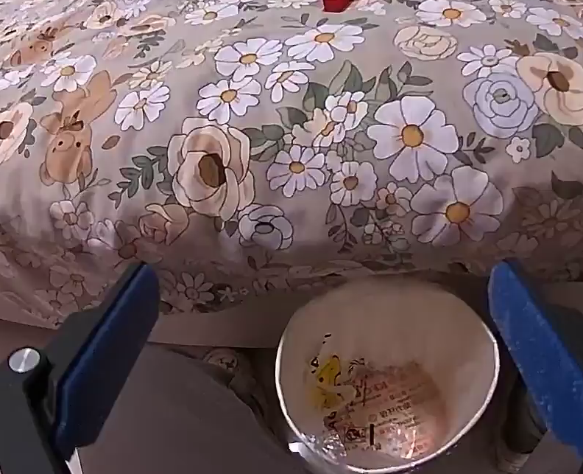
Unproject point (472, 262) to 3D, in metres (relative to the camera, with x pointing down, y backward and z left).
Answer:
(0.030, -0.423, -0.177)

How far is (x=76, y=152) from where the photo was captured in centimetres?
42.0

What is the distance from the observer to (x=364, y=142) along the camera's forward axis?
36.8cm

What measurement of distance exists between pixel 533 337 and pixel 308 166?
0.988 feet

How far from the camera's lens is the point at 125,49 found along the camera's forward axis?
1.698 ft

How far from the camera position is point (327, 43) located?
42.0 cm

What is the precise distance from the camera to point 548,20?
15.80 inches

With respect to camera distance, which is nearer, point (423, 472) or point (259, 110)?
point (259, 110)

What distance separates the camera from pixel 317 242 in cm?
40.2

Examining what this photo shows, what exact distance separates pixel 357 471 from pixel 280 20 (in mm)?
509

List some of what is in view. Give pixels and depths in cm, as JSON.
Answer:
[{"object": "bed", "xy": [329, 106], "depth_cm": 38.3}]

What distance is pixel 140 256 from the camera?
44.0 cm

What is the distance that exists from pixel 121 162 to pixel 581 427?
41.5 centimetres

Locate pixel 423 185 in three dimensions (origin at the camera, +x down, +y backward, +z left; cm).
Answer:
(-4.1, -36.4, -11.0)

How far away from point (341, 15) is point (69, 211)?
376 millimetres

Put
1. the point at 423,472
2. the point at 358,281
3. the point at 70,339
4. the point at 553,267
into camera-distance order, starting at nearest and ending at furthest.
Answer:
the point at 70,339, the point at 553,267, the point at 358,281, the point at 423,472

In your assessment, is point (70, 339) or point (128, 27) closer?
point (70, 339)

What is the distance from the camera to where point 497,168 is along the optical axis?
1.133 ft
